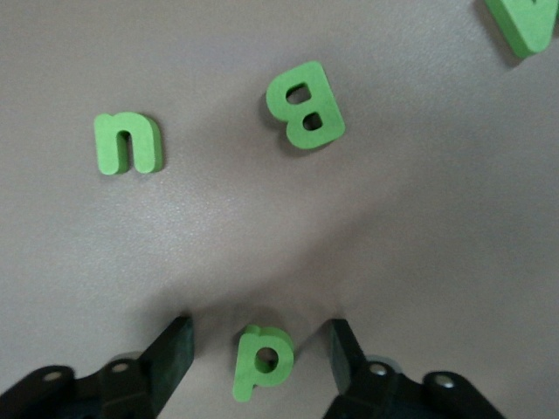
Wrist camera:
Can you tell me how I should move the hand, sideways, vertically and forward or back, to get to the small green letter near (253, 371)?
0.2 centimetres to the left, then 0.4 centimetres down, then 1.9 centimetres back

